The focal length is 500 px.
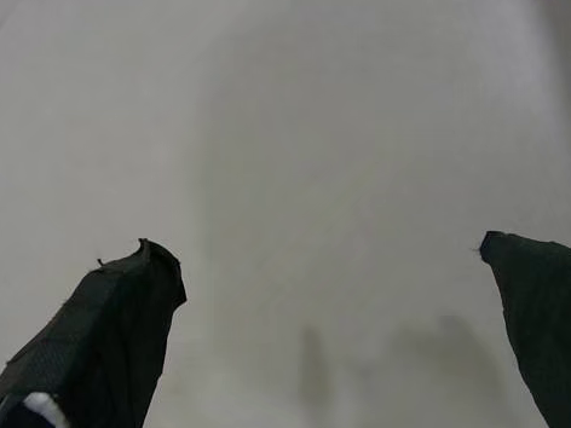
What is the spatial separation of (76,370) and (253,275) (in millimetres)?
193

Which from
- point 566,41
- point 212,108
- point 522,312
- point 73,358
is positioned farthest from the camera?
point 212,108

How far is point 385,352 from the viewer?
223 millimetres

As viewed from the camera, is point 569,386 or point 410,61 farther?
point 410,61

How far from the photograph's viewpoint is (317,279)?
0.24 meters

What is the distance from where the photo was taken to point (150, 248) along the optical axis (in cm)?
9.4

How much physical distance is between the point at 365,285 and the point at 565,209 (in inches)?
3.50

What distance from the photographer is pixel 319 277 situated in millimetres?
241

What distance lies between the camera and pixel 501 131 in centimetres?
20.7

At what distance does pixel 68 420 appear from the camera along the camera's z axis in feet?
0.21

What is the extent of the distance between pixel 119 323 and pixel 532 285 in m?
0.07

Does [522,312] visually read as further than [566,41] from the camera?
No

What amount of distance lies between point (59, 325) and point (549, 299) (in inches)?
2.92

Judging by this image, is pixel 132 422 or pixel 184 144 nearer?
pixel 132 422

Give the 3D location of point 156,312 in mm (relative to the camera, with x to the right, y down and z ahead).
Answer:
(-22, 17, 89)

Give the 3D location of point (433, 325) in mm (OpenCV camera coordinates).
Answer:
(64, 48, 213)

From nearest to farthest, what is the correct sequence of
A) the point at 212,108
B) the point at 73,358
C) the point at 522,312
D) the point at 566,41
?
the point at 73,358 → the point at 522,312 → the point at 566,41 → the point at 212,108

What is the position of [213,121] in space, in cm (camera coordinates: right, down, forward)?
(-3.8, -5.0, 27.3)

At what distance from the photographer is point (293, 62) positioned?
0.828 feet

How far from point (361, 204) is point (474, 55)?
81 millimetres

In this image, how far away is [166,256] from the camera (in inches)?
3.79

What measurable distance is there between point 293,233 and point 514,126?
111 mm

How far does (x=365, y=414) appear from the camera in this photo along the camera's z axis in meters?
0.23
